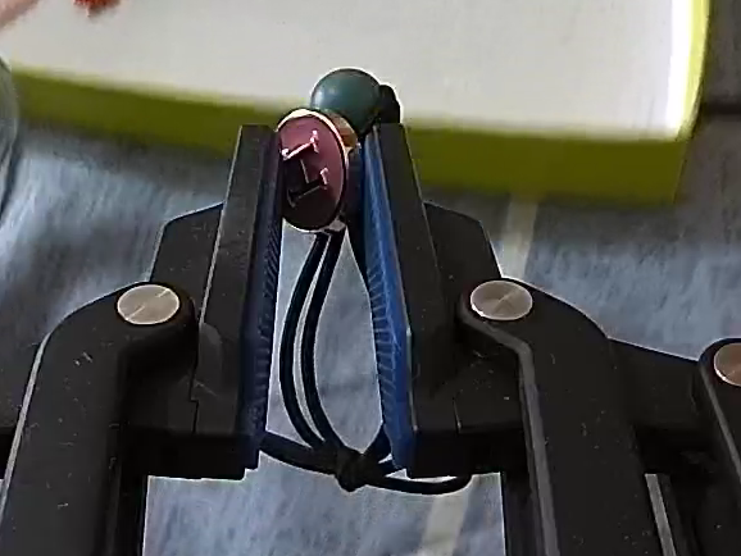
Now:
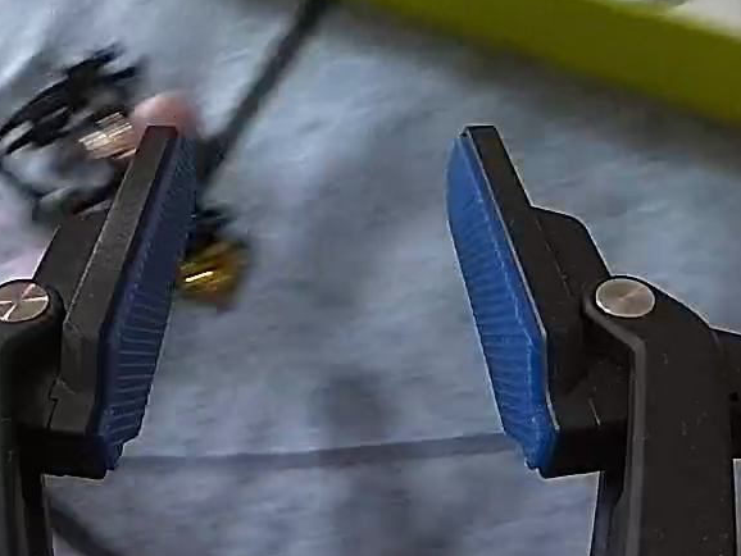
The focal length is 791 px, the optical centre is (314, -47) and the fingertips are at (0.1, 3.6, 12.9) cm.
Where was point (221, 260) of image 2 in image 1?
out of view
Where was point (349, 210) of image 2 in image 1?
[28, 281]
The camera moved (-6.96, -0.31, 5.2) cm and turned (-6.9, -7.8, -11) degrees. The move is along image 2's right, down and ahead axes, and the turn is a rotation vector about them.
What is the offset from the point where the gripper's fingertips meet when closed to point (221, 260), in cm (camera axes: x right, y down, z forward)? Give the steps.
Match in image 1: out of view, so can't triangulate
Estimated depth: about 15.2 cm
Right of the camera: about -1.9 cm
Down from the camera: about 6.3 cm
From the fingertips = (right, down, depth) - fingertips = (-1.9, 6.3, 15.2) - (0.1, 3.6, 12.9) = (-2.0, 2.7, 2.3) cm
Between the fingers? no
